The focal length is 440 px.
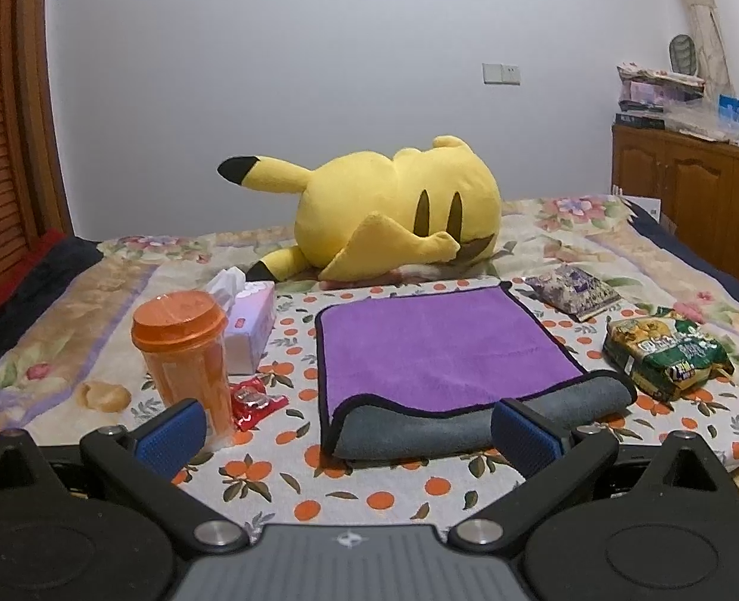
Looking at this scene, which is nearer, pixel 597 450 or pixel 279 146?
pixel 597 450

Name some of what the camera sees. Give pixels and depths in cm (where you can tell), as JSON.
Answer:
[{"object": "purple towel", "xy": [431, 346], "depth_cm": 53.5}, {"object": "orange tumbler", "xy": [184, 357], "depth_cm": 32.4}, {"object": "green snack bag", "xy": [667, 357], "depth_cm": 40.6}, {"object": "red wrapper", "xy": [255, 402], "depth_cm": 42.7}, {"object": "yellow Pikachu plush", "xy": [396, 211]}, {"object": "bed", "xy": [574, 244], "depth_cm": 93.0}]

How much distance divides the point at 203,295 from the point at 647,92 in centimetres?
203.0

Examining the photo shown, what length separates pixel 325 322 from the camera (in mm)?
600

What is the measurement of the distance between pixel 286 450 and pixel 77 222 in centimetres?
193.0

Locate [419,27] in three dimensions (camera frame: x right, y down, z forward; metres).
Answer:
(0.219, -1.127, 1.579)

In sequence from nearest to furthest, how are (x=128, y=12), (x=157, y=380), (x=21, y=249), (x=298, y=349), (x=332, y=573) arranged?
(x=332, y=573) < (x=157, y=380) < (x=298, y=349) < (x=21, y=249) < (x=128, y=12)

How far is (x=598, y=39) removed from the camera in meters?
1.624

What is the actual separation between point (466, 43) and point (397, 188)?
127.5 centimetres

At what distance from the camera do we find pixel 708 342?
16.70 inches

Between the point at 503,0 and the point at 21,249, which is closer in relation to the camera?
the point at 21,249

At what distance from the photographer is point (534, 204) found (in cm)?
114.5

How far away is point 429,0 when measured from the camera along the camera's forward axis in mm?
1533

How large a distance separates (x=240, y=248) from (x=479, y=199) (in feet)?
1.820

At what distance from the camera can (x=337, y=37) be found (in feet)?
5.150

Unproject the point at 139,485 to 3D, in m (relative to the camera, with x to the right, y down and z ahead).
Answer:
(-0.043, 0.035, 0.070)

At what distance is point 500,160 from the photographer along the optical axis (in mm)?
1845

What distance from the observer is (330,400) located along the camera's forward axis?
43.9cm
